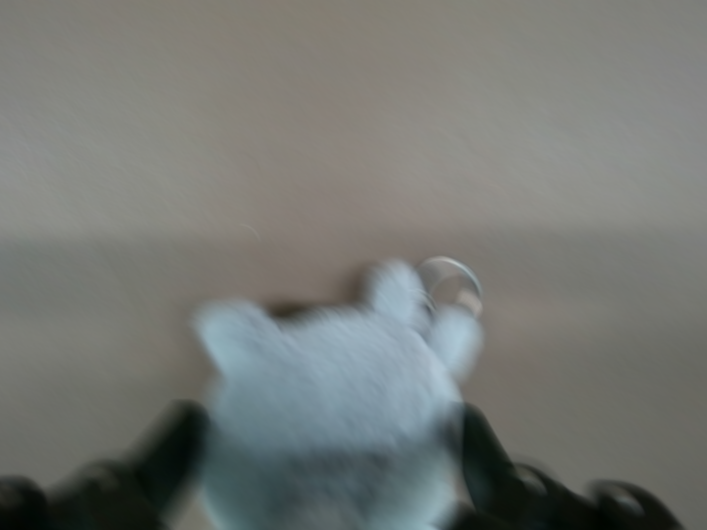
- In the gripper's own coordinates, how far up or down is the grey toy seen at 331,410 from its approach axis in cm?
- up: 2.4cm
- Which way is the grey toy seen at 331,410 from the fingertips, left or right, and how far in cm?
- right: 0.3cm
